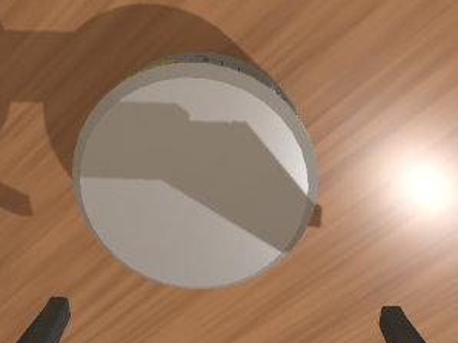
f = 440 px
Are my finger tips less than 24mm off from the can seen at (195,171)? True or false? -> False
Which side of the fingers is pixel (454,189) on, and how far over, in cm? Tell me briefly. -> To be in line with pixel (454,189), the fingertips should slide 9.4cm right.
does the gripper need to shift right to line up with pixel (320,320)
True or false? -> True
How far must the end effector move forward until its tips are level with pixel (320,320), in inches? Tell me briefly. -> Measured along the approach axis, the fingertips are short of pixel (320,320) by 1.5in.
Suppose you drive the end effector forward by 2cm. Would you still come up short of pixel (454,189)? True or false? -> True
